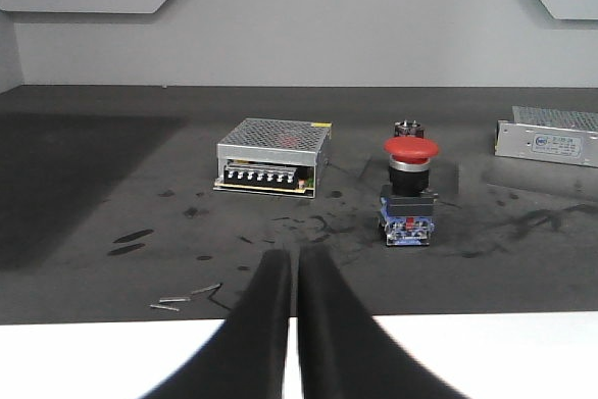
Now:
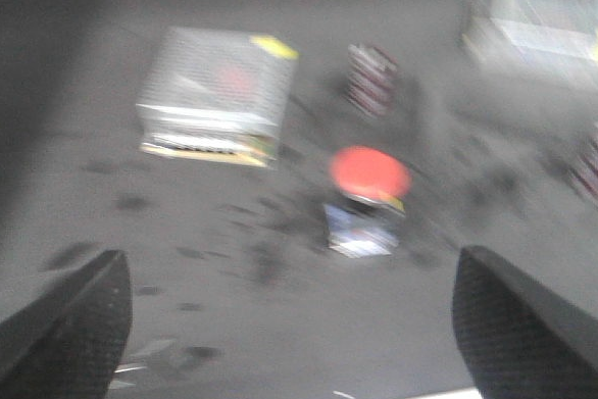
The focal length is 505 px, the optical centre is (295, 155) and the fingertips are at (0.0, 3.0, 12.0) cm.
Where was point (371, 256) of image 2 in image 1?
[421, 249]
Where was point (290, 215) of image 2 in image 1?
[340, 225]
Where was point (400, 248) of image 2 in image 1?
[448, 246]
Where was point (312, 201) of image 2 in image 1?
[360, 219]
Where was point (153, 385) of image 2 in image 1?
[195, 310]
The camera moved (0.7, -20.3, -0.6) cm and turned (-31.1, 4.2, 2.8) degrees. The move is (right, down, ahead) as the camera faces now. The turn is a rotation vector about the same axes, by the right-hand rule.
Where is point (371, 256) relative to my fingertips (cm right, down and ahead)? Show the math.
In image 1: (421, 249)
Lens distortion: small
Without the rotation = (421, 249) rotated by (31.1, -4.2, -2.8) degrees = (385, -39)
Disparity in y = -39 − 256 = -295 px
Pixels from centre = -39 − 155 = -194 px
Depth = (focal length × move down − pixels from centre × move ahead) ÷ disparity = (505 × (-20.3) − (-194) × (-0.6)) ÷ (-295) = (-10251.5 − 116.4) ÷ (-295) = -10367.9 ÷ (-295) = 35.1 cm
Right of the camera = (x − centre x) × depth ÷ focal length = (371 − 295) × 35.1 ÷ 505 = 5.3 cm
Down from the camera = (y − centre y) × depth ÷ focal length = (256 − 155) × 35.1 ÷ 505 = 7.0 cm
From the fingertips = (right, down, depth) − fingertips = (5.3, 7.0, 35.1) − (0.0, 3.0, 12.0) = (5.3, 4.0, 23.1) cm
Between the fingers? no
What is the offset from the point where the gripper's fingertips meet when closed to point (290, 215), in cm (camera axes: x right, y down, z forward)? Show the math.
In image 1: (340, 225)
Lens distortion: small
Without the rotation = (340, 225) rotated by (31.1, -4.2, -2.8) degrees = (300, -63)
Disparity in y = -63 − 215 = -278 px
Pixels from centre = -63 − 155 = -218 px
Depth = (focal length × move down − pixels from centre × move ahead) ÷ disparity = (505 × (-20.3) − (-218) × (-0.6)) ÷ (-278) = (-10251.5 − 130.8) ÷ (-278) = -10382.3 ÷ (-278) = 37.3 cm
Right of the camera = (x − centre x) × depth ÷ focal length = (290 − 295) × 37.3 ÷ 505 = -0.4 cm
Down from the camera = (y − centre y) × depth ÷ focal length = (215 − 155) × 37.3 ÷ 505 = 4.4 cm
From the fingertips = (right, down, depth) − fingertips = (-0.4, 4.4, 37.3) − (0.0, 3.0, 12.0) = (-0.4, 1.4, 25.3) cm
Between the fingers? no
